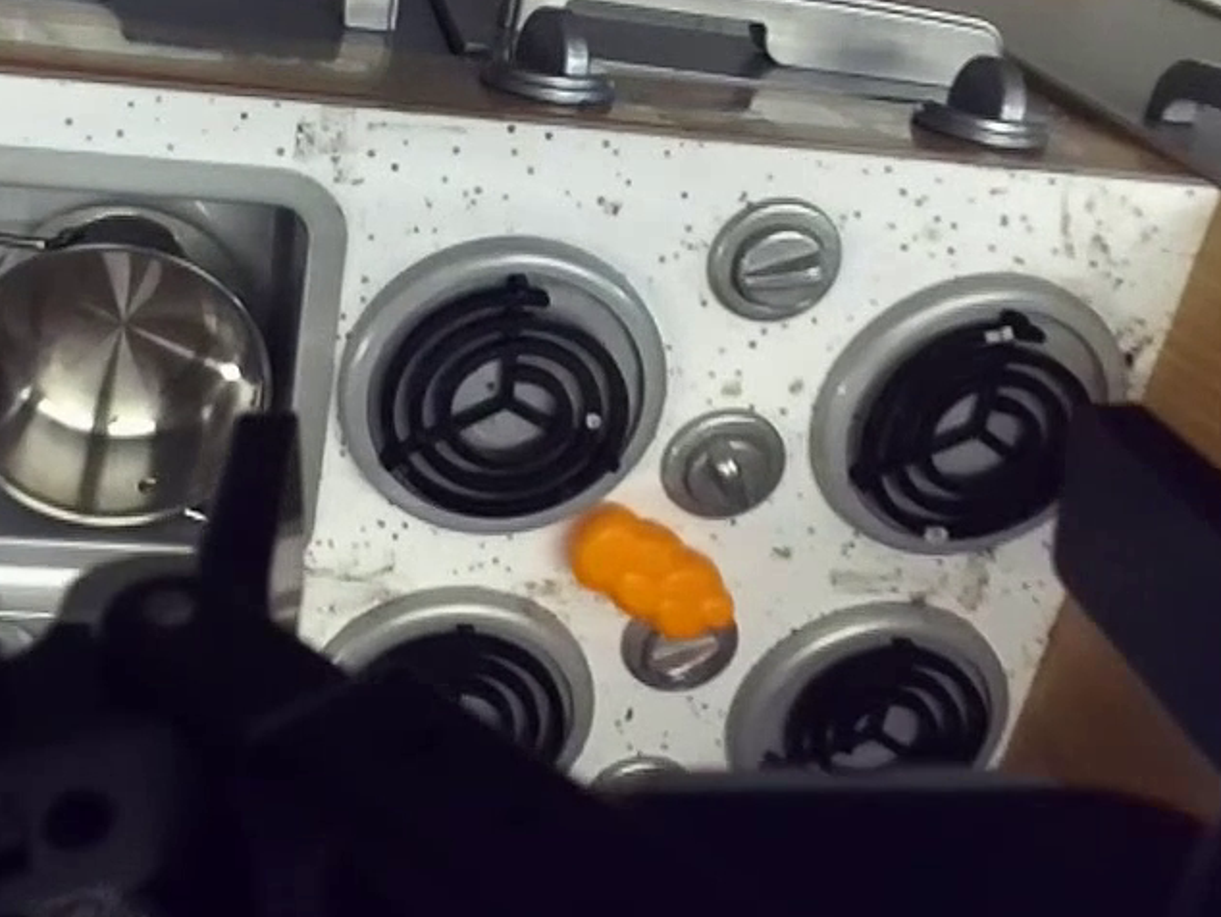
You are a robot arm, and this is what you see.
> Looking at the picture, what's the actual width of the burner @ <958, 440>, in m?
about 0.098 meters
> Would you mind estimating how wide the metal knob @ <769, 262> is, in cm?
about 5.2 centimeters
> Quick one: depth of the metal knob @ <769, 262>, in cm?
about 56.2 centimeters
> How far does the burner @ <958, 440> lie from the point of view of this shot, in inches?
about 23.7 inches
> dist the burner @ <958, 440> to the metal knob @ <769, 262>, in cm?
about 12.4 centimeters
